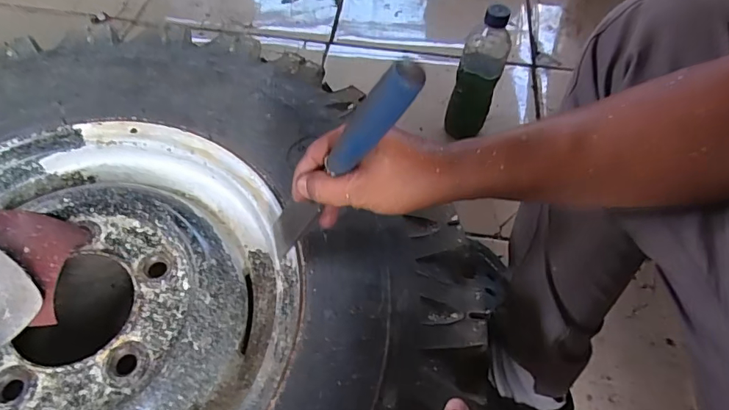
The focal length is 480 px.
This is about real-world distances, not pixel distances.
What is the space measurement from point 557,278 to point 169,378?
363 millimetres

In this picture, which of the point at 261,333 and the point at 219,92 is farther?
the point at 219,92

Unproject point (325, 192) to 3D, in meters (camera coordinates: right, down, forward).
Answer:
(-0.029, -0.010, 0.357)

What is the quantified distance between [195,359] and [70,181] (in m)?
0.297

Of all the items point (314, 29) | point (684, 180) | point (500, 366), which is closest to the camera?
point (684, 180)

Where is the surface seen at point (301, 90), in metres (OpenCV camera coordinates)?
(-0.075, -0.137, 0.570)

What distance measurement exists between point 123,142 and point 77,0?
645mm

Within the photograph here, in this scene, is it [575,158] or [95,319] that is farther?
[95,319]

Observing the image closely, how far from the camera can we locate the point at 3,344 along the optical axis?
0.430m

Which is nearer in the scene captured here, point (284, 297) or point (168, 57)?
point (284, 297)

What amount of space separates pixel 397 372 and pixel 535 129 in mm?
220

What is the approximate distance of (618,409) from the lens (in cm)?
59.0

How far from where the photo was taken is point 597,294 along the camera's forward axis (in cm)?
43.8

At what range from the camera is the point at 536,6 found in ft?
3.579

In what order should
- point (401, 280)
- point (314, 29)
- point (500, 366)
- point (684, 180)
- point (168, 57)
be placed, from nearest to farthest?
1. point (684, 180)
2. point (401, 280)
3. point (500, 366)
4. point (168, 57)
5. point (314, 29)

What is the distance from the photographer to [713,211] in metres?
0.338

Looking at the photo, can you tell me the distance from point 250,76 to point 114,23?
1.893 ft

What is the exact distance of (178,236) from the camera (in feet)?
1.650

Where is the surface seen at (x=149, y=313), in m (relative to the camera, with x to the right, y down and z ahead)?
(-0.211, 0.106, 0.464)

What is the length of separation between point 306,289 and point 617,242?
28.3 centimetres

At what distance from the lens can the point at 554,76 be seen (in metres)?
0.937

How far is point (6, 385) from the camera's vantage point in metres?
0.420

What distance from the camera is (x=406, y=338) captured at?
411mm
